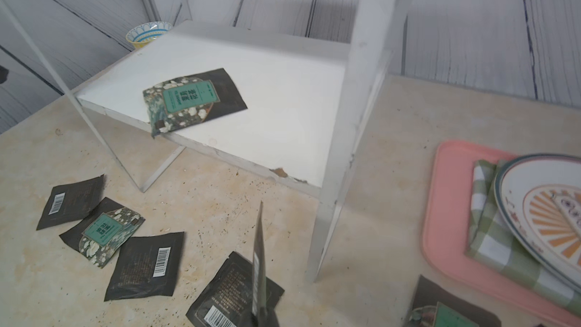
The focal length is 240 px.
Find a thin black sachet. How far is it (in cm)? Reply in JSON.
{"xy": [146, 269], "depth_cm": 30.0}
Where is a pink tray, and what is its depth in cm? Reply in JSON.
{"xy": [445, 231], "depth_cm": 29.5}
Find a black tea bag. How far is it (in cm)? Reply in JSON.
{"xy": [72, 201], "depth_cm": 37.1}
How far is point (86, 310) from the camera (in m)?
0.282
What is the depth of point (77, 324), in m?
0.274
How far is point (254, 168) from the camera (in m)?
0.179
